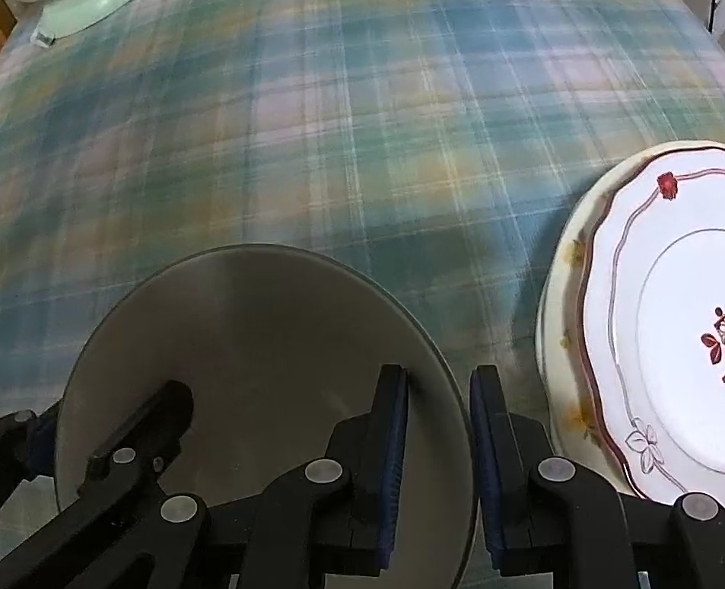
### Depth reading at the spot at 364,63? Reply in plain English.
Estimated at 27.0 cm.

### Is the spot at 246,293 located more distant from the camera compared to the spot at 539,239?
No.

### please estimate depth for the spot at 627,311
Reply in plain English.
The spot at 627,311 sits about 15.3 cm away.

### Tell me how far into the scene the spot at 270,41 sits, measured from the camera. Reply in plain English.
That's 29.0 cm.

